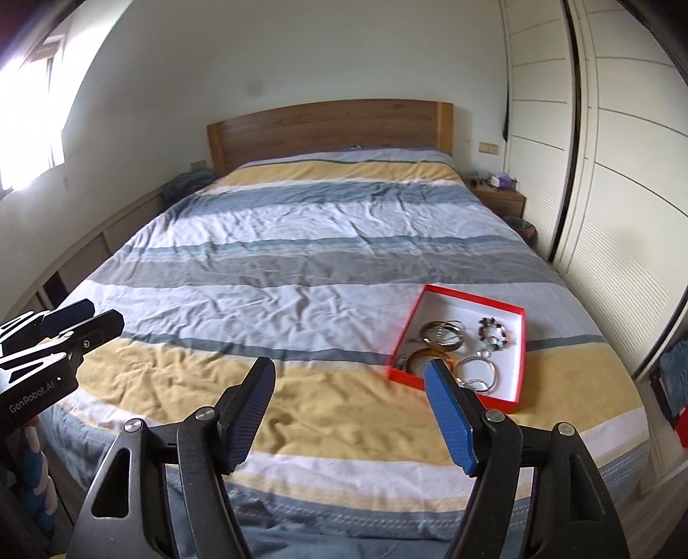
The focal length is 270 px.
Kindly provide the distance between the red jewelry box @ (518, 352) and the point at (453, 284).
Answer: Somewhere around 8.6 inches.
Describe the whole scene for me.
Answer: A bed with a wooden headboard and a striped cover in yellow, grey, white and blue stands in a bright room, with a window on the left and white panelled doors on the right. An open red-edged box with a white inside holds several bracelets and bangles on the bed. Black gripper jaws with blue pads reach in from the bottom and left edges.
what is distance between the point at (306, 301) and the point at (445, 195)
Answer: My estimate is 35.7 inches.
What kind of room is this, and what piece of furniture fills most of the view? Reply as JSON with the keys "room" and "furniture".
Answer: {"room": "bedroom", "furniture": "bed"}
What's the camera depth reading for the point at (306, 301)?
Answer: It's about 21.6 inches away.
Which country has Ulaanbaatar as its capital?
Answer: Ulaanbaatar is the capital of Mongolia.
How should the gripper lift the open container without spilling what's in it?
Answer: Grip a side wall gently and keep it level.
